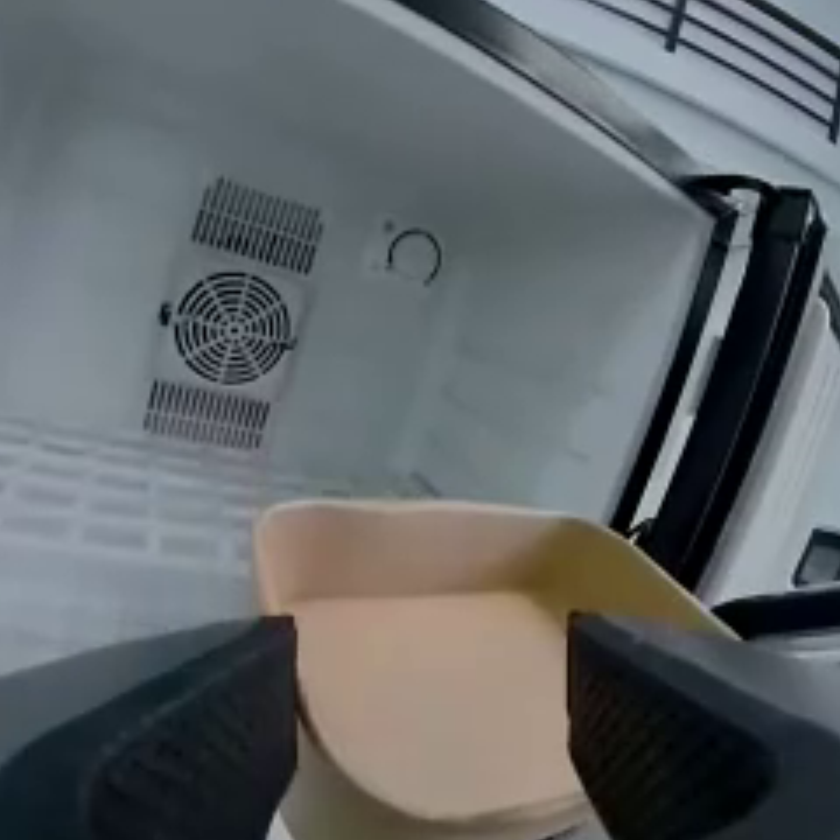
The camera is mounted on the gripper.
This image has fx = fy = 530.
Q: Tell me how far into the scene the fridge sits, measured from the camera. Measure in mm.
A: 316 mm
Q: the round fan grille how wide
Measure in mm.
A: 78 mm
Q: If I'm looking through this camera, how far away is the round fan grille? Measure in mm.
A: 350 mm
